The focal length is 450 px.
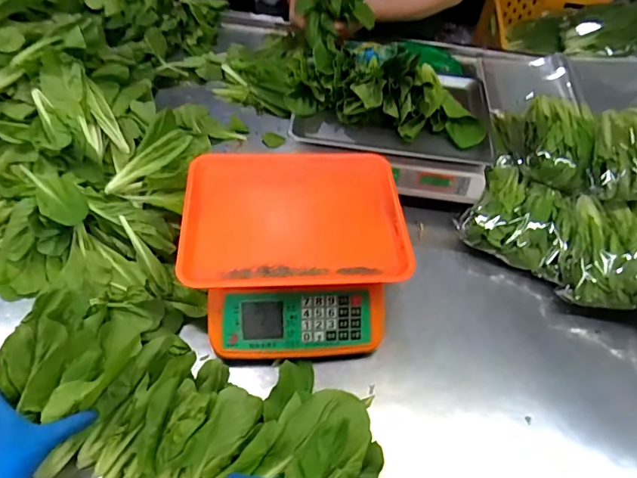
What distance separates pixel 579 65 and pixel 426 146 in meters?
0.599

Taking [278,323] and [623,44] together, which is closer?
[278,323]

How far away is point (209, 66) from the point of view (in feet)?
3.330

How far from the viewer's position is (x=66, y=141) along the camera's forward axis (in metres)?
0.666

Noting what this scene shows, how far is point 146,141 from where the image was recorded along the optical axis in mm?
725

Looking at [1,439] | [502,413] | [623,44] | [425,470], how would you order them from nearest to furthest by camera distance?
[1,439] → [425,470] → [502,413] → [623,44]

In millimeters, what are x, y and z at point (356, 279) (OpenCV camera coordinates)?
(49, 52, 572)

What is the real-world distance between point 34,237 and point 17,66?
277mm

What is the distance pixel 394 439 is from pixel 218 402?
0.742 ft

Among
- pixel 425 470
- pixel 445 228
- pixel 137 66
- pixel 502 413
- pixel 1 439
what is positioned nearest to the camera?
pixel 1 439

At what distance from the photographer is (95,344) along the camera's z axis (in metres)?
0.559

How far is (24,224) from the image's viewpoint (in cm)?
64.7

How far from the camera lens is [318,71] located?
0.779 meters

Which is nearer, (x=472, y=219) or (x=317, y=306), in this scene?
(x=317, y=306)

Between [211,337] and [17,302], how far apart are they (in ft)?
1.029

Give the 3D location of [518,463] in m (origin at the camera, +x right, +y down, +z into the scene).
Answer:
(0.249, 0.279, 0.555)

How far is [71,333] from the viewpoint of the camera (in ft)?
1.775

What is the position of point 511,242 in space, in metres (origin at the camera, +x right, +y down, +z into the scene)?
(0.310, 0.005, 0.714)

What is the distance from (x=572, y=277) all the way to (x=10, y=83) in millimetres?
914

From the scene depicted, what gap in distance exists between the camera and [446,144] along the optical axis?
76.9cm

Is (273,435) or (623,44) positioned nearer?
(273,435)

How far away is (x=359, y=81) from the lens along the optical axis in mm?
766

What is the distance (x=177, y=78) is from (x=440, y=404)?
0.881m
